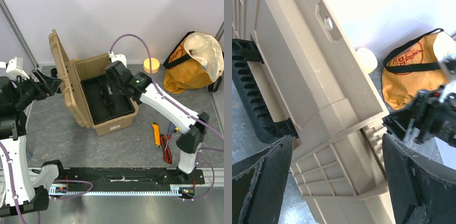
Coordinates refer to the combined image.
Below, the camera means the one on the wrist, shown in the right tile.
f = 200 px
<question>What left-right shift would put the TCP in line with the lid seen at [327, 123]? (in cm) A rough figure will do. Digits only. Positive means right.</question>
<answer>-1</answer>
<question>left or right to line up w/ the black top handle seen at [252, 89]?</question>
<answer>left</answer>
